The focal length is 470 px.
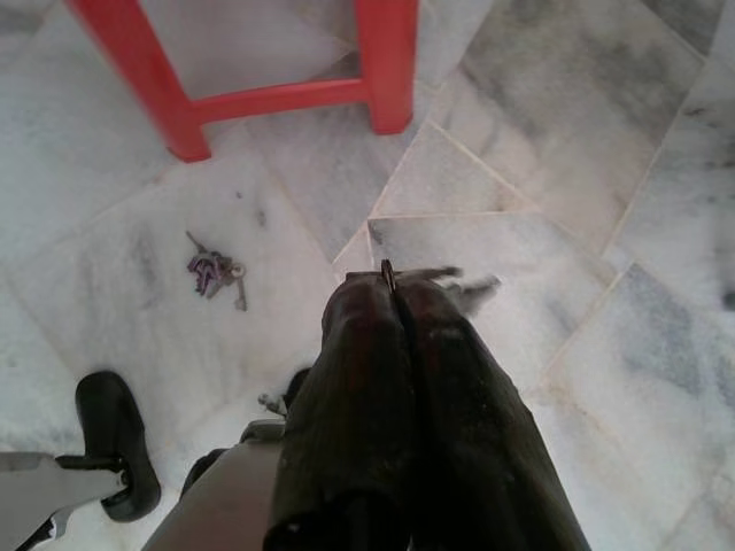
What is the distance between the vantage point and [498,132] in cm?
66.3

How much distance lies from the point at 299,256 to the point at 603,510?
1.792ft

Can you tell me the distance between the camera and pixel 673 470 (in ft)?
2.08

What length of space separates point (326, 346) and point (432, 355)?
0.056 feet

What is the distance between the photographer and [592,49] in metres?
0.68

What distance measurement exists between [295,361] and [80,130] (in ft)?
1.46

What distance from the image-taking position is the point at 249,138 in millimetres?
652

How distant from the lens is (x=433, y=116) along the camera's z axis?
663mm

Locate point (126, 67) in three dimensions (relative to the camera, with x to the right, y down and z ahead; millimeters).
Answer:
(-224, -191, 435)

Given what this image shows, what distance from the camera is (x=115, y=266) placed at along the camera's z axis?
63.5 cm

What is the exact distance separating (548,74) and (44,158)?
732 mm

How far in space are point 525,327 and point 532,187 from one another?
7.84 inches

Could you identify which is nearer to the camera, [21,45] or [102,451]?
[102,451]

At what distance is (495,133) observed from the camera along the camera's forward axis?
2.174 feet

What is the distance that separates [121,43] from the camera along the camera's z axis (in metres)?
0.40

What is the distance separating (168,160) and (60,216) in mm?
168

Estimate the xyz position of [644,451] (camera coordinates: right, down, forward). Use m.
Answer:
(0.390, 0.254, 0.635)

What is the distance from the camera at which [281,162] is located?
650mm

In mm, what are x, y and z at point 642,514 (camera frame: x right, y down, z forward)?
(384, 339, 629)
